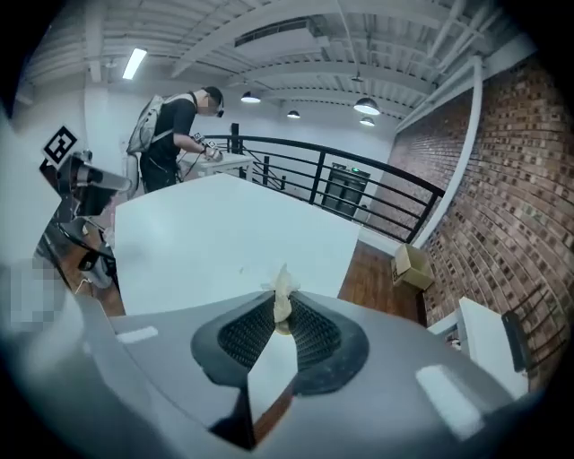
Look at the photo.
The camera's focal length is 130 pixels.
The camera sees the tabletop @ (234, 234) at a depth of 0.32 m.
The distance from the camera to pixel (331, 129) is 4.45 m.
Going straight from pixel (220, 187) to the tabletop @ (234, 234) covers 0.34 m.
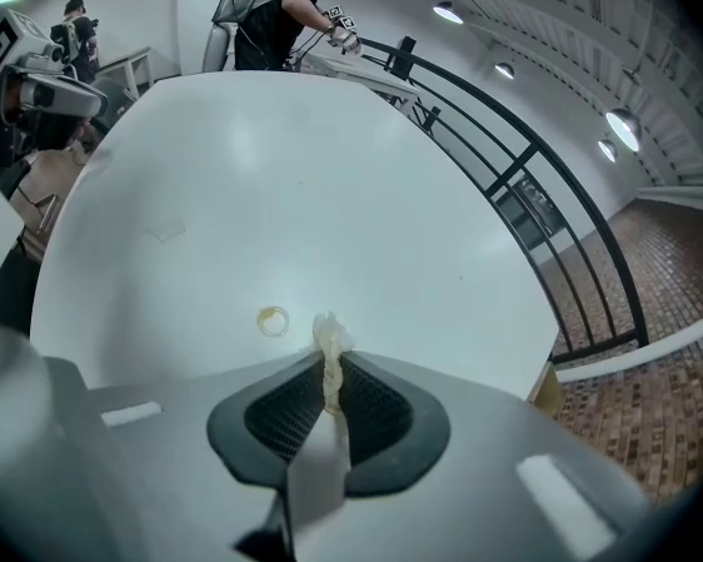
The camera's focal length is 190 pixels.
The camera sees the twisted cream paper tissue @ (328, 337) at a depth of 0.12 m.
The distance from the camera to pixel (402, 362) is 0.13 m.
Going straight from pixel (462, 184) to the white table @ (315, 172) covers 0.25 m.
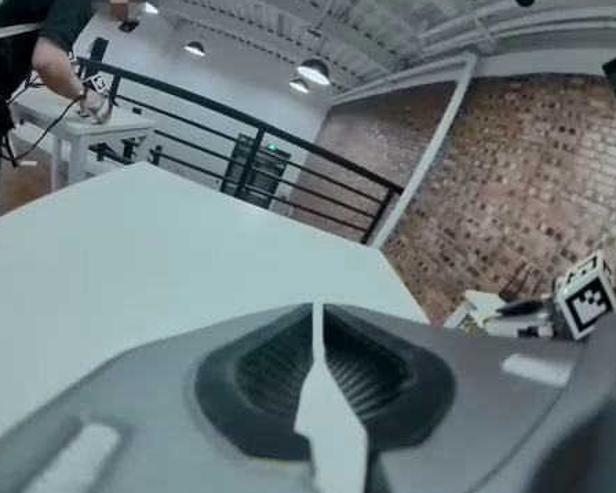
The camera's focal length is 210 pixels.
The camera sees pixel (123, 161) at a depth of 1.41 m.
The distance from the camera to pixel (455, 59) is 1.24 m.
Going straight from pixel (414, 197) to pixel (257, 281) covers 1.94 m.
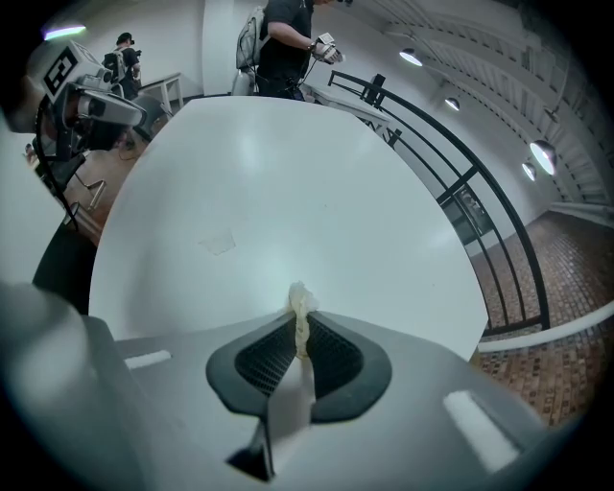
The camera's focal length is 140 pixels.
The camera sees pixel (201, 205) at a depth of 0.12 m.
The distance from the camera to pixel (392, 212) is 0.19 m.
Going straight from pixel (342, 142) to pixel (392, 212) covers 0.19 m.
